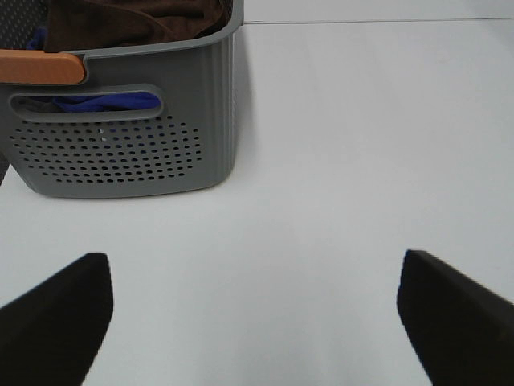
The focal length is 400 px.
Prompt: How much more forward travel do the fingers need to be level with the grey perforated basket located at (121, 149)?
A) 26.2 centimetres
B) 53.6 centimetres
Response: A)

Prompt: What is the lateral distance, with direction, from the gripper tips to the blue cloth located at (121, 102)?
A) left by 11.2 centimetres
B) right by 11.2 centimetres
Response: A)

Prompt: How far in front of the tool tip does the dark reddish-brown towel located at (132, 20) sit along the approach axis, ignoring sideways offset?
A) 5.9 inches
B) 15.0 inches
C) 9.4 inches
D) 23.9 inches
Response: B)

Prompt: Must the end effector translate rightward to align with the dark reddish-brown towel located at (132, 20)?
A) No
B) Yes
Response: A)

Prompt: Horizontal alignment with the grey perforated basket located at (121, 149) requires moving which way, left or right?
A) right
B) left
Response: B)

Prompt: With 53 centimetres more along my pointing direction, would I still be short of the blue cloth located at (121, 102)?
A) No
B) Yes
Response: A)

